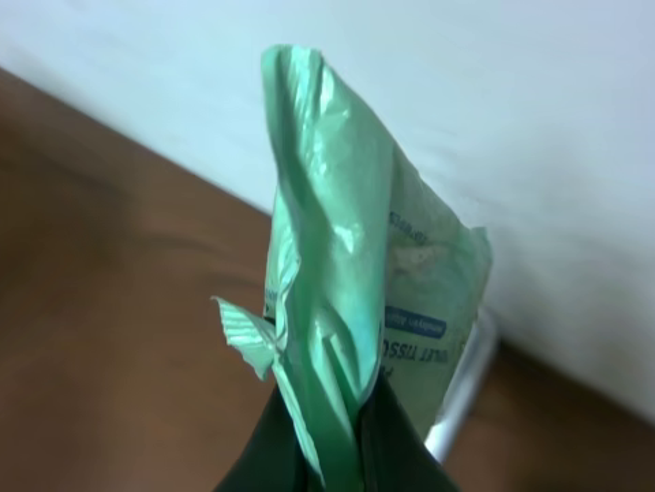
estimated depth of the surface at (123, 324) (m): 0.400
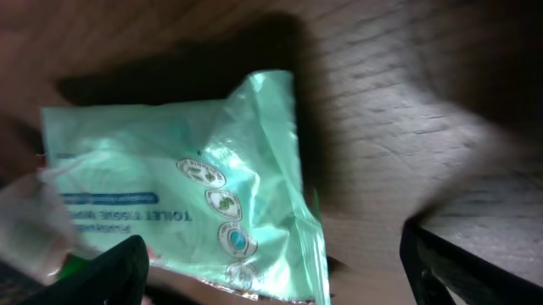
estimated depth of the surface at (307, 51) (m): 0.064
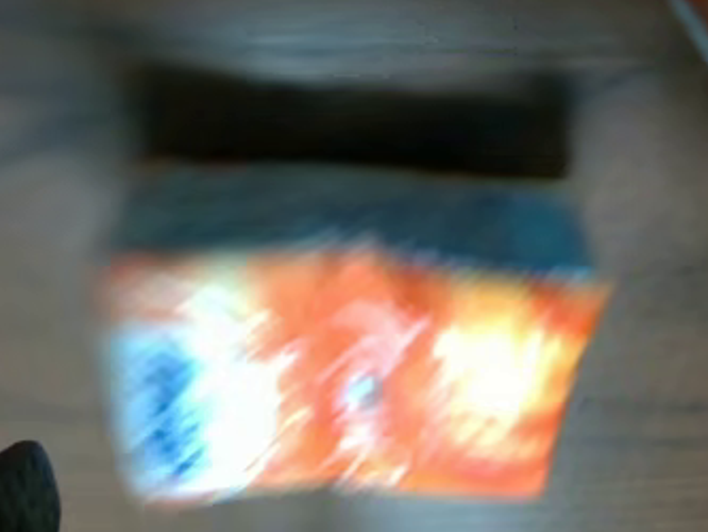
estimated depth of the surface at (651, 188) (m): 0.117
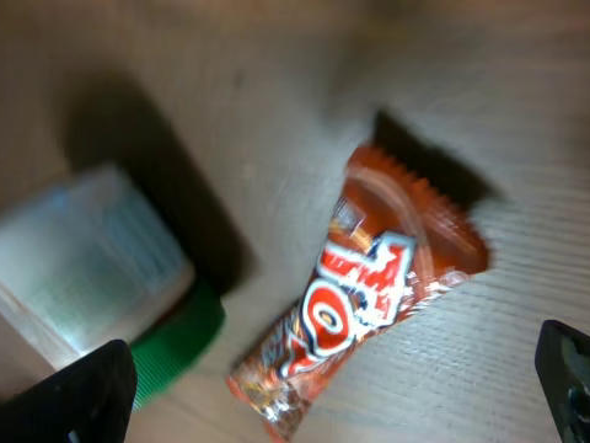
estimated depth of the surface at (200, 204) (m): 0.178
